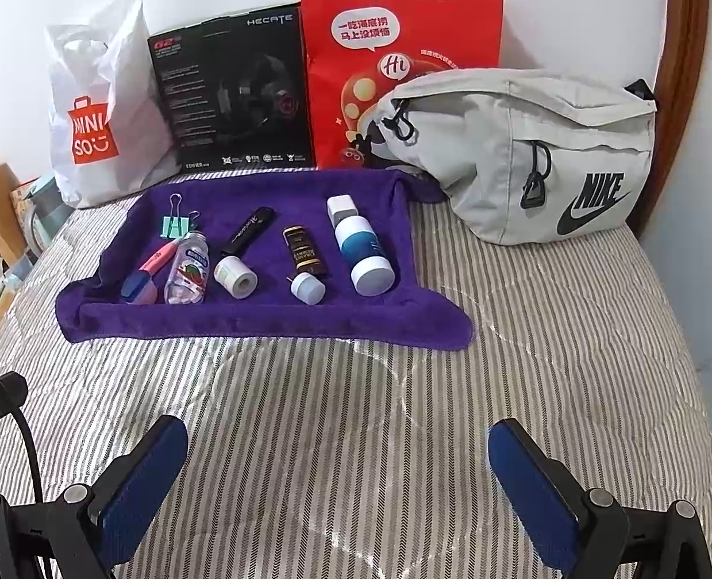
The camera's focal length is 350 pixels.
Determine whether the surface at (576, 106) is positioned at a distance of less than 0.69 m from the camera.
yes
How far off is the NIKE pouch near (550, 155) from the surface at (465, 112) in m?
About 0.092 m.
What's farther from the viewpoint: the surface at (362, 547) or the NIKE pouch near (550, 155)?
The NIKE pouch near (550, 155).
Estimate the distance between the camera and the surface at (465, 112). Measure in m.
0.300 m from the camera.
How far away from the viewer does the surface at (391, 398) sit in m?
Maybe 0.258 m.
From this vantage point, how far off is the surface at (557, 457) in m?
About 0.217 m from the camera.
does the surface at (211, 376) sit closer to the lens than the surface at (160, 59) does
yes
